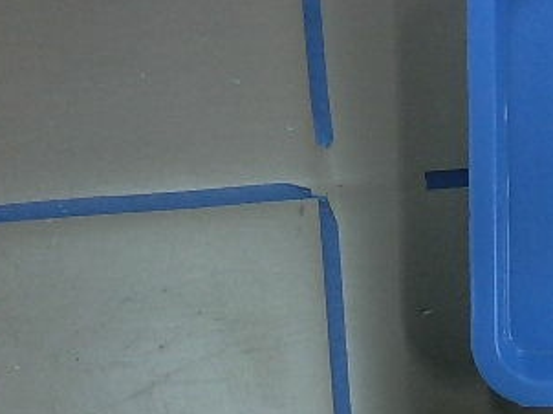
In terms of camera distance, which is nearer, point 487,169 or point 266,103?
point 487,169

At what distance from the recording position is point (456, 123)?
1.542 feet

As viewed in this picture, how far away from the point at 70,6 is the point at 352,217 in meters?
0.194

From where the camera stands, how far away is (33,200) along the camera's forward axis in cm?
49.9

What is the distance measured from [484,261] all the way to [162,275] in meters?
0.182

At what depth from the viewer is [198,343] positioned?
19.29 inches

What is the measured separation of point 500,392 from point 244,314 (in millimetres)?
151

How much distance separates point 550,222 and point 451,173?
0.062m

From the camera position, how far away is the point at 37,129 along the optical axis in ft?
1.632

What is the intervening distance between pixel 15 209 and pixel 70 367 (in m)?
0.095

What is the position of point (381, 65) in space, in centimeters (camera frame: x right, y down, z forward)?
(5.8, -7.8, 47.4)

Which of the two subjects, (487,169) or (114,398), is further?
(114,398)

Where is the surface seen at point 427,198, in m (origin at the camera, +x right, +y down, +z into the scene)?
(0.085, -0.005, 0.473)

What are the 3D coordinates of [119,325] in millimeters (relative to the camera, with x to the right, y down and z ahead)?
(-89, 68, 495)

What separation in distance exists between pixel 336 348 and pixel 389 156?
0.113 metres

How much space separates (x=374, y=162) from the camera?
0.476m

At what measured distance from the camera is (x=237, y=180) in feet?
1.592

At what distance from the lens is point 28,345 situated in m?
0.501

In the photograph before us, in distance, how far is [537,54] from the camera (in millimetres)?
462

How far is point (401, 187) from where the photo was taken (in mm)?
475
